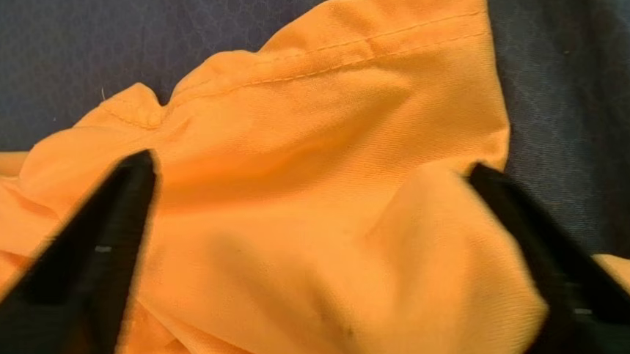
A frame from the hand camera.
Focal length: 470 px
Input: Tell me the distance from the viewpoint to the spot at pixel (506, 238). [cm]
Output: approx. 9.7 centimetres
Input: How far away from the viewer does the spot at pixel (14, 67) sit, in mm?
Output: approx. 226 millimetres
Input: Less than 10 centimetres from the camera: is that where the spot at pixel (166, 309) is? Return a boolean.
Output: false
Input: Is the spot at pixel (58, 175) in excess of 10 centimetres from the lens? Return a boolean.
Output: true
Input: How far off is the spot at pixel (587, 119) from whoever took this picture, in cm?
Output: approx. 13.6 centimetres
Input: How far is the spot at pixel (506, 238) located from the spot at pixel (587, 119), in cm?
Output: approx. 6.0 centimetres
